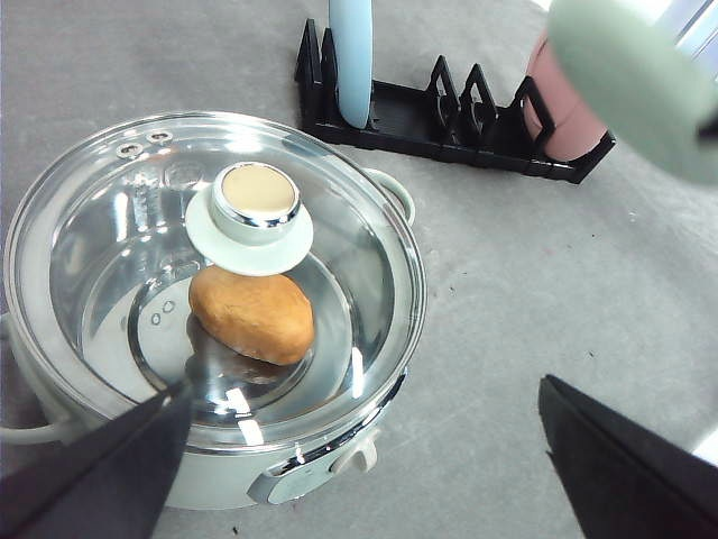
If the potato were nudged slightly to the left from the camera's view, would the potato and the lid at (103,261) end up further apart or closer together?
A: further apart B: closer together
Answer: B
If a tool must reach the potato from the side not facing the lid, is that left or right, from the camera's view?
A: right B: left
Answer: A
